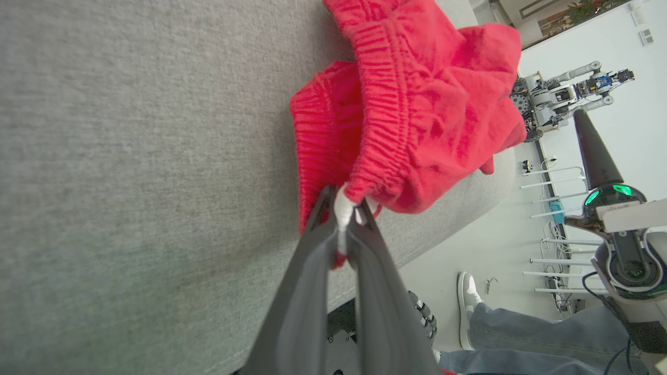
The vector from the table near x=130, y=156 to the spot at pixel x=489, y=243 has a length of 66.0 inches.
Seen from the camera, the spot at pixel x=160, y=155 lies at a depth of 3.4 inches.
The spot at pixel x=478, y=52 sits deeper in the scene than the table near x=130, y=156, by 2.4 inches.
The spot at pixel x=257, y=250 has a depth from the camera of 4.3 inches.
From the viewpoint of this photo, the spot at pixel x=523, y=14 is 156.0 inches away.
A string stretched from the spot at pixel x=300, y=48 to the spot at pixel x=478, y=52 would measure 3.9 inches.
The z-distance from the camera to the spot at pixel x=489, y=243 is 55.8 inches.
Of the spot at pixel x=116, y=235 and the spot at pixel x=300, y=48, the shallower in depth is the spot at pixel x=116, y=235.
